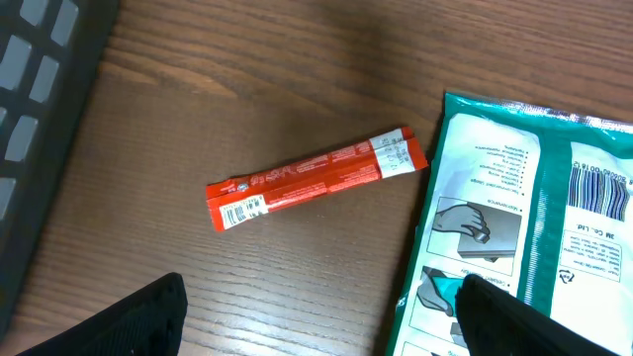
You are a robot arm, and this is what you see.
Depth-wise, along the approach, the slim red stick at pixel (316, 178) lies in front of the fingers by 0.135 metres.
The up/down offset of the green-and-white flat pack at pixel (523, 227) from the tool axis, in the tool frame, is 0.042 metres down.
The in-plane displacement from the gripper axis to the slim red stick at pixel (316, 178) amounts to 0.001 metres left and 0.028 metres down.
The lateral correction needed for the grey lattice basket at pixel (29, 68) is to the left.
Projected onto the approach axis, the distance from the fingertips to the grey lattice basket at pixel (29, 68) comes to 0.111 metres.
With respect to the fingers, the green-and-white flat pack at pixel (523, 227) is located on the right.
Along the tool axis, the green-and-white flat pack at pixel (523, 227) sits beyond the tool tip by 0.094 metres.
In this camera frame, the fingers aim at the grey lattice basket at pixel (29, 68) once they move up.
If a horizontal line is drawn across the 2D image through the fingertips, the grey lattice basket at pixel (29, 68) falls above it.
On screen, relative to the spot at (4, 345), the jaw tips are higher.
